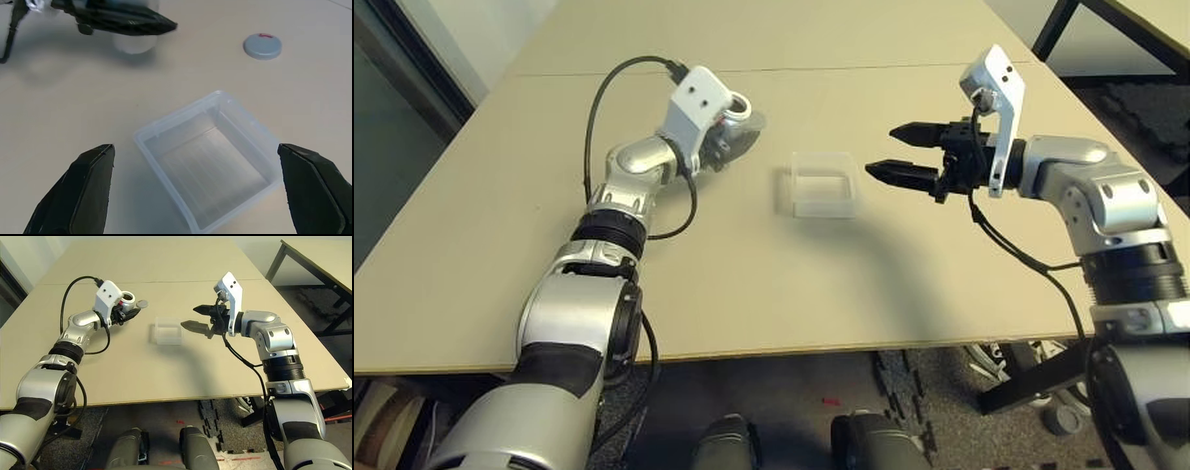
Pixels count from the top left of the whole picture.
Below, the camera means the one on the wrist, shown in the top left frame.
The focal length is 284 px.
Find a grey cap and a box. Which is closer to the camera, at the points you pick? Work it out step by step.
Grey cap: pixel (262, 45), depth ≈ 37.8 cm
Box: pixel (211, 159), depth ≈ 28.2 cm
Comparison: 28.2 < 37.8
Answer: box
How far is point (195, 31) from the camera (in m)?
0.424
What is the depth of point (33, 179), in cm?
28.0
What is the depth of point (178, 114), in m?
0.290
